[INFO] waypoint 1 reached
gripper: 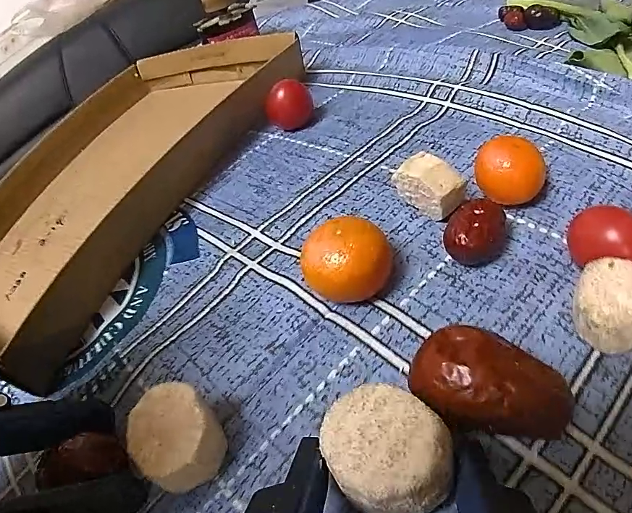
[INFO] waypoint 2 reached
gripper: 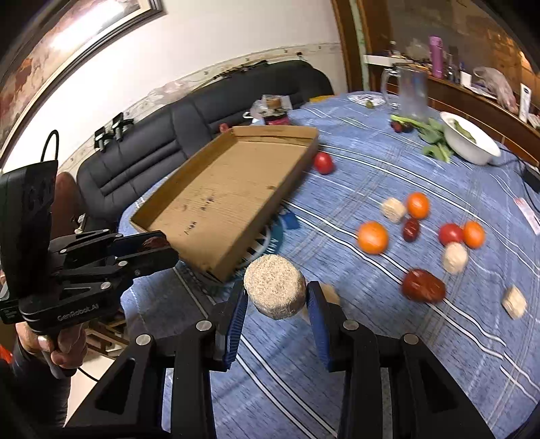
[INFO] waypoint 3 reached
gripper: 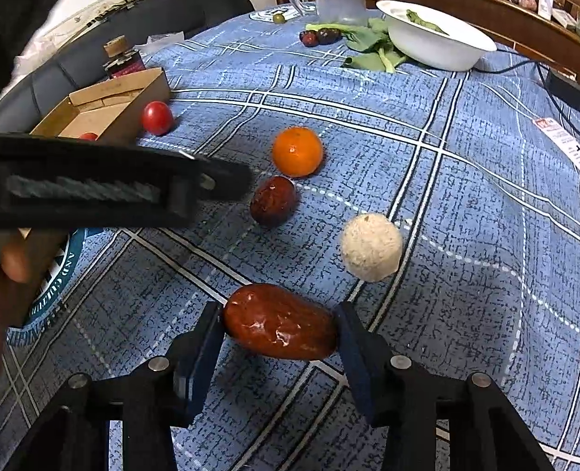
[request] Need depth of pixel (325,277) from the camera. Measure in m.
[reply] 0.141
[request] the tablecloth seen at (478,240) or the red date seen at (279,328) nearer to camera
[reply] red date
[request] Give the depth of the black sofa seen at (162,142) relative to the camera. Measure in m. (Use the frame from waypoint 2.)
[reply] 0.993
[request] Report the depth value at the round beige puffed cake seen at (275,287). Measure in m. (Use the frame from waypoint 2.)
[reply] 0.104
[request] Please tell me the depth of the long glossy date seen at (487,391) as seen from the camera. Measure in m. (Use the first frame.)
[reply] 0.106
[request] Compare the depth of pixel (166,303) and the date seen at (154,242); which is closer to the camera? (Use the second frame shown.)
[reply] date seen at (154,242)
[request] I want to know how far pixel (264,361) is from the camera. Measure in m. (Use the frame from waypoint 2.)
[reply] 0.153
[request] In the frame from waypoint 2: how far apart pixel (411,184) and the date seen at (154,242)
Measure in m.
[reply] 0.327
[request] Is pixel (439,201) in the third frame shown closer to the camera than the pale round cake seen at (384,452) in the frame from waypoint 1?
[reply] no
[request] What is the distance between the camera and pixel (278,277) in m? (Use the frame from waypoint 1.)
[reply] 0.191
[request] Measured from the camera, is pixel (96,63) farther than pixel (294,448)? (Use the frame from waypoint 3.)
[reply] yes
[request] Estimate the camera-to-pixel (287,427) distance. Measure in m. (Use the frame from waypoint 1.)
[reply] 0.140
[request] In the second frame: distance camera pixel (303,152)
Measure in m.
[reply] 0.292
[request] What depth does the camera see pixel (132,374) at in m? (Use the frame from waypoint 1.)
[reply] 0.177
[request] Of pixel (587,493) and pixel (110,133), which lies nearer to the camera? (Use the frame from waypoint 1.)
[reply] pixel (587,493)
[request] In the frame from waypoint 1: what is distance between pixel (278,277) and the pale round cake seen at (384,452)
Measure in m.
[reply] 0.107
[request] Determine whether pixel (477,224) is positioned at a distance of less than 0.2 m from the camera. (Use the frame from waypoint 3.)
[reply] yes
